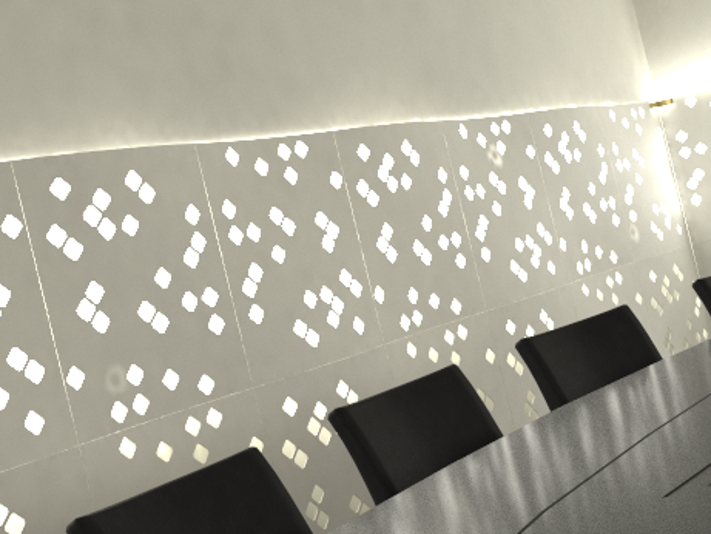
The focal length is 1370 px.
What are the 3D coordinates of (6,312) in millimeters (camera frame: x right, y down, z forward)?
(-749, 97, 3028)

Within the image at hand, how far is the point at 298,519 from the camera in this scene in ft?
7.14

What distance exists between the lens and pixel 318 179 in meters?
3.98

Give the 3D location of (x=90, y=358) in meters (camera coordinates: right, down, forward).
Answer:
(-0.60, 0.21, 3.19)

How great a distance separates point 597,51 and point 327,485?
272 cm

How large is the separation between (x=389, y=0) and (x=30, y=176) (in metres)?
1.77

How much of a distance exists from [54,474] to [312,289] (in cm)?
104

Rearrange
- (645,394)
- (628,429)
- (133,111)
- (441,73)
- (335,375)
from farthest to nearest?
(441,73), (335,375), (133,111), (645,394), (628,429)

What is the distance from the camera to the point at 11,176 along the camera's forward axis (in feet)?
10.2

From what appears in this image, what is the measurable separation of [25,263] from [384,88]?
5.46 feet

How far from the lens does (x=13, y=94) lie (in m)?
3.23

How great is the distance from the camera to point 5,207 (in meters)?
3.08

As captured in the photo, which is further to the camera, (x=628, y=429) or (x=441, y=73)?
(x=441, y=73)

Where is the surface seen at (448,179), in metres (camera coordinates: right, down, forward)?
(0.31, -0.29, 4.50)

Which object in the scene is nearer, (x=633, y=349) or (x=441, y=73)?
(x=633, y=349)

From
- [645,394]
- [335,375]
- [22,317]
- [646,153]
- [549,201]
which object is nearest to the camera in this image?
[645,394]

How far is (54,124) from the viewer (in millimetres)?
3313

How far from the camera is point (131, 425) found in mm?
3268

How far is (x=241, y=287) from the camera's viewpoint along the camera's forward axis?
11.9 feet

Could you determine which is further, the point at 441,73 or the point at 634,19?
the point at 634,19

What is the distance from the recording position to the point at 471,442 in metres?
2.72

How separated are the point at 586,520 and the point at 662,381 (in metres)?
1.03

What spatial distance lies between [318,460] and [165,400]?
0.54 meters
